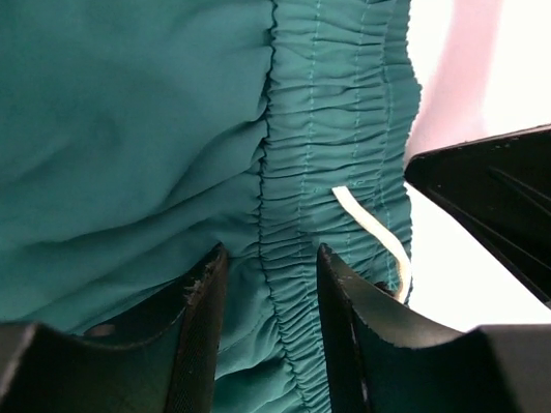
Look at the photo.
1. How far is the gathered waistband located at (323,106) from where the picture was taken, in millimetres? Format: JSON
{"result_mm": 121}
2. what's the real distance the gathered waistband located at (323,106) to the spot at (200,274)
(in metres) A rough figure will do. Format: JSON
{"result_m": 0.06}
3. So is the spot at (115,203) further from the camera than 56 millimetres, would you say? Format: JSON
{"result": true}
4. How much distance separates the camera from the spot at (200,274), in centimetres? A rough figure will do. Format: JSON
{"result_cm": 11}
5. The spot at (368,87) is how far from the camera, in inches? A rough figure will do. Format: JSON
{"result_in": 5}
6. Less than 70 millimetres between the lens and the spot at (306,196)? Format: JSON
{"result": false}
